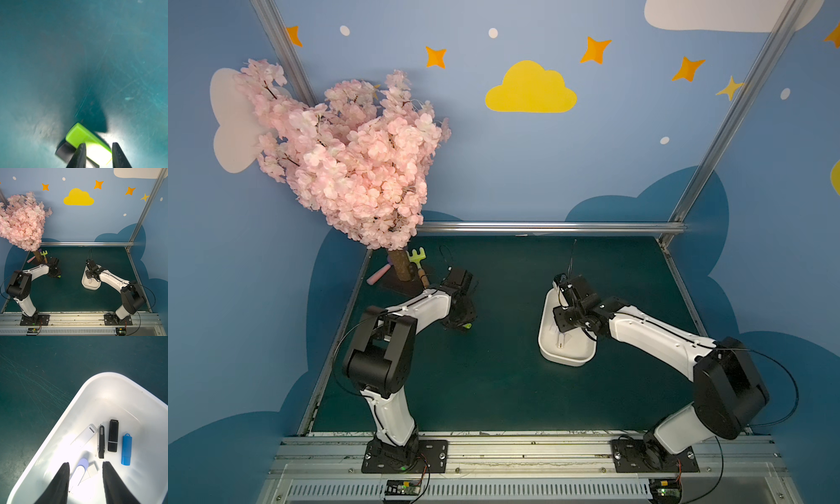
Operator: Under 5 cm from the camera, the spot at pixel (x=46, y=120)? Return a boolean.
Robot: False
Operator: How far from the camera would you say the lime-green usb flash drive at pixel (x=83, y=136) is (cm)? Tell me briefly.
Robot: It's roughly 9.6 cm from the lens.
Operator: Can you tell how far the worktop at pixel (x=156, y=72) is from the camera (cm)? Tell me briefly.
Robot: Estimated at 9.3 cm.
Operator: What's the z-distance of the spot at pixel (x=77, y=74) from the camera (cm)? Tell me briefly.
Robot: Depth: 9.4 cm.
